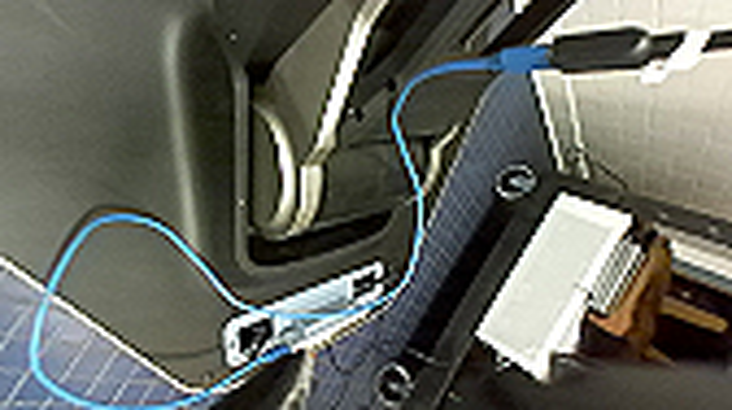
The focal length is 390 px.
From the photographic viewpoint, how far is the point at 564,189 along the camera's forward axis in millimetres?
1288

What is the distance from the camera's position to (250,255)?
0.363 meters

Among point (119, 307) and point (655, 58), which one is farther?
point (119, 307)

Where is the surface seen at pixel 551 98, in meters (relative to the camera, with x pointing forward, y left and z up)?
(1.422, -0.697, 0.432)

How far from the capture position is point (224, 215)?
32.7 cm

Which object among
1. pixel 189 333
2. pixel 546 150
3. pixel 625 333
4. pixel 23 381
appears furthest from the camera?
pixel 546 150

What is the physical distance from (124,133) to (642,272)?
1415 mm

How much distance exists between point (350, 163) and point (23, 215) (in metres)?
0.224

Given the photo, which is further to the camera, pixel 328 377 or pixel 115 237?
pixel 328 377

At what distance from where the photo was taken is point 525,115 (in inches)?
56.46

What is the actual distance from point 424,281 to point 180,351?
3.614 feet

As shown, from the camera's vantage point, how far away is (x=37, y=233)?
0.847ft

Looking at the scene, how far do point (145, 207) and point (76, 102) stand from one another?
85 mm

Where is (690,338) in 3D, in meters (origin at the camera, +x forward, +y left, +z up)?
(1.458, -1.244, -0.460)

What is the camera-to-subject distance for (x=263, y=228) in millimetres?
325

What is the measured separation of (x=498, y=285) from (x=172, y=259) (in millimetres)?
1126

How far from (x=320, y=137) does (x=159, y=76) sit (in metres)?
0.134

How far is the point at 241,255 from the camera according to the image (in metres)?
0.341

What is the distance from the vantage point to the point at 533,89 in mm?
1408

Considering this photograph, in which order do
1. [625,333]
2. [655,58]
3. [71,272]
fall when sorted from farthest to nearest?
[625,333] > [71,272] > [655,58]

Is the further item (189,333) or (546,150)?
(546,150)

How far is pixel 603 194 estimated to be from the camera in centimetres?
122.6

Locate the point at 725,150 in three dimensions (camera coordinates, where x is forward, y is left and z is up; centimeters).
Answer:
(117.3, -110.7, 19.9)
